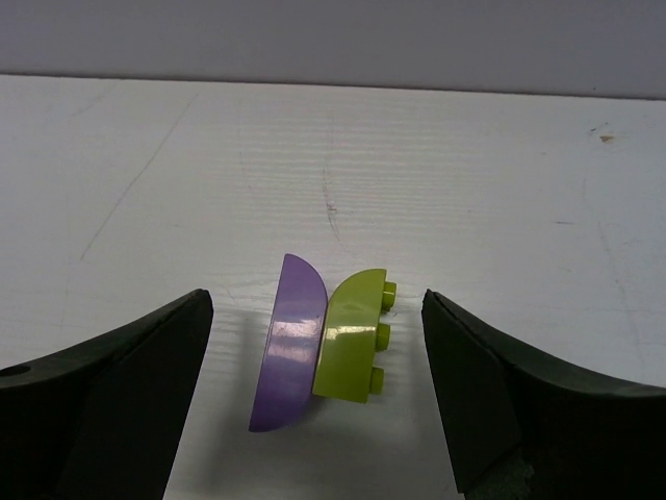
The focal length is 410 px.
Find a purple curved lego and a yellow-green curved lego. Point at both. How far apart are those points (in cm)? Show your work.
Purple curved lego: at (291, 344), depth: about 14.4 cm
Yellow-green curved lego: at (354, 338), depth: about 14.3 cm
Difference across the image: about 2.2 cm
Depth difference = 14.4 - 14.3 = 0.1 cm
Distance = sqrt(difference across the image^2 + depth difference^2) = sqrt(2.2^2 + 0.1^2) = 2.2 cm
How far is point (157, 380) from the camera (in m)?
0.105
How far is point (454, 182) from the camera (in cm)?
18.9
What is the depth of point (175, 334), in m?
0.116
